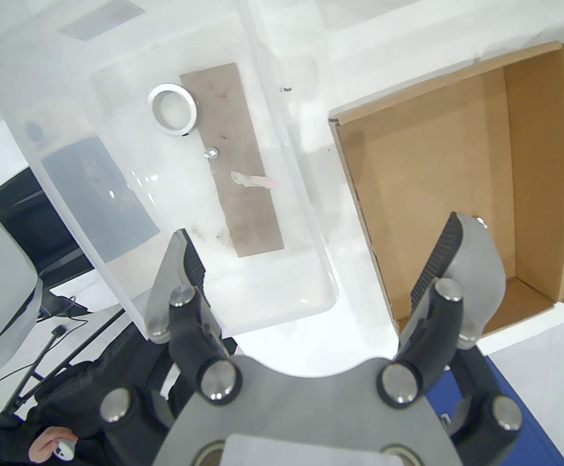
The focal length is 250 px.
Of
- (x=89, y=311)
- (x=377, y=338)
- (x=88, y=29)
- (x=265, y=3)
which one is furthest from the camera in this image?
(x=89, y=311)

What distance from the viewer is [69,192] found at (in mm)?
208

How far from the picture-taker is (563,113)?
18.8 cm

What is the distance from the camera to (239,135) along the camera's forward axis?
0.869 ft

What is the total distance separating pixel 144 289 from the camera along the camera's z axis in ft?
0.868

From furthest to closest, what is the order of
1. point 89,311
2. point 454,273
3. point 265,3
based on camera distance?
point 89,311, point 265,3, point 454,273

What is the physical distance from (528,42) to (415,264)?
28.8 cm

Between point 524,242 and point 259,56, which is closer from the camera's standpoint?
point 259,56

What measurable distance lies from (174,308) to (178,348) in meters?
0.015

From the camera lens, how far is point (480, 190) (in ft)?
0.910

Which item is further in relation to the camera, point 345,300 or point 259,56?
point 345,300

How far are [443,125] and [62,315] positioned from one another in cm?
115.8

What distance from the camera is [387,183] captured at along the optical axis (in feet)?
0.907

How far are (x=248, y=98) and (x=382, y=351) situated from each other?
1.399ft

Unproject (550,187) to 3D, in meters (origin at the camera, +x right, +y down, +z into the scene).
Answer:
(0.302, -0.049, 0.232)

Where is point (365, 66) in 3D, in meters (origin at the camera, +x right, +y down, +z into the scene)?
(0.088, -0.172, 0.231)

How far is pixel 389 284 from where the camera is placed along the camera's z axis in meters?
0.338

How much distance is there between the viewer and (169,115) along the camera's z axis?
0.845ft

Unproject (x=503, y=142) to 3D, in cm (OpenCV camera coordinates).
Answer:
(26.5, -10.6, 25.3)

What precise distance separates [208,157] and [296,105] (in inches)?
4.43

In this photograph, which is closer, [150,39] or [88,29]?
[88,29]

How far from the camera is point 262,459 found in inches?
1.92

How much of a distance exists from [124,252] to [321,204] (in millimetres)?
218
